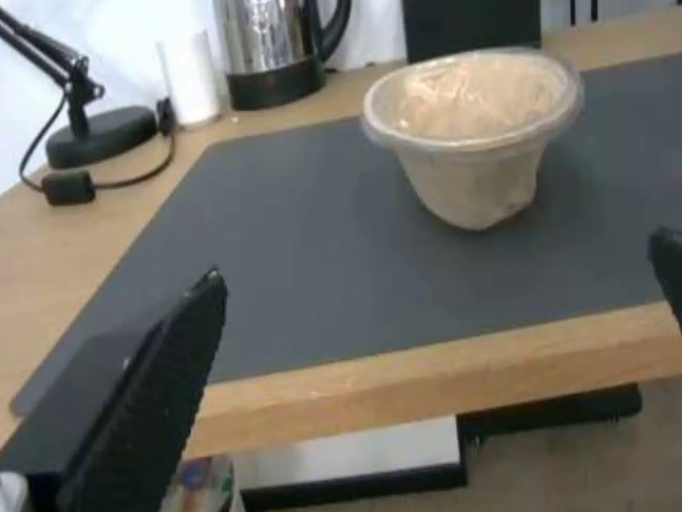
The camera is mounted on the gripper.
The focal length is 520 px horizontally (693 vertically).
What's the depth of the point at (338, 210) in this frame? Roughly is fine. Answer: 41cm
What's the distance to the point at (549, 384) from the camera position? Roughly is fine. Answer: 24cm
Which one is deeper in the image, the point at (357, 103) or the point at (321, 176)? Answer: the point at (357, 103)
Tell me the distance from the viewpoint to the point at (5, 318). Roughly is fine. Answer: 39cm
